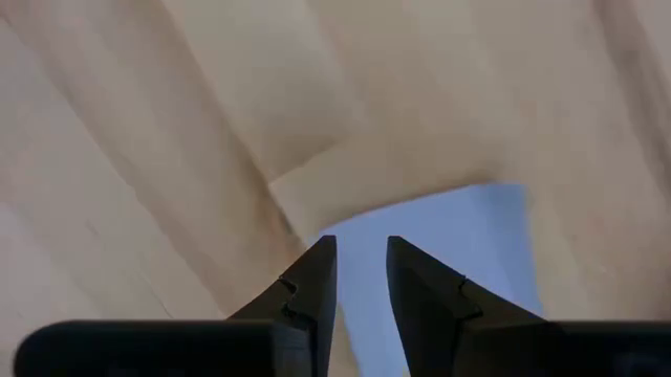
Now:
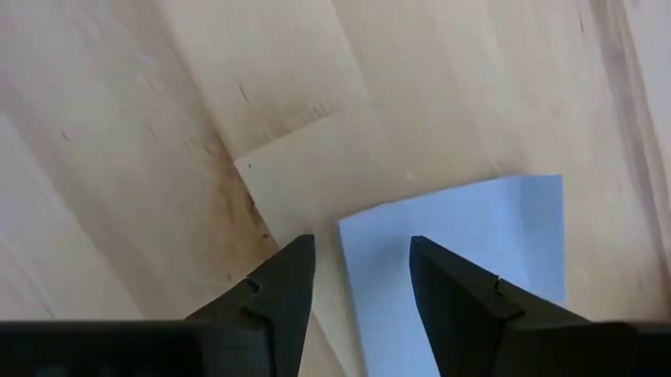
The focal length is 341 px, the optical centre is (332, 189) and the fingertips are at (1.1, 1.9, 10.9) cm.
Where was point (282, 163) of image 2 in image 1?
[302, 183]
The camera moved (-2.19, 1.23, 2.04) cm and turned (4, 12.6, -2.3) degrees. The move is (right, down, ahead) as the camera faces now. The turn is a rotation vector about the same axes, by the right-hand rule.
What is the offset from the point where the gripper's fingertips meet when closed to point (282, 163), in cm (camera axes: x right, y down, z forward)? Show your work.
In image 1: (302, 183)
Lens distortion: small
With the camera's turn undone = (302, 183) rotated by (-4, -12.6, 2.3) degrees = (223, 204)
Shift in x = 223 − 282 = -59 px
Pixels from centre = 223 − 332 = -109 px
Depth = (focal length × move right − pixels from centre × move ahead) ÷ shift = (341 × (-2.19) − (-109) × 2.04) ÷ (-59) = (-746.79 − (-222.36)) ÷ (-59) = -524.43 ÷ (-59) = 8.9 cm
Right of the camera = (x − centre x) × depth ÷ focal length = (282 − 332) × 8.9 ÷ 341 = -1.3 cm
Down from the camera = (y − centre y) × depth ÷ focal length = (163 − 189) × 8.9 ÷ 341 = -0.7 cm
From the fingertips = (right, down, depth) − fingertips = (-1.3, -0.7, 8.9) − (1.1, 1.9, 10.9) = (-2.4, -2.6, -2.0) cm
Would closing now pinch that exact spot? no
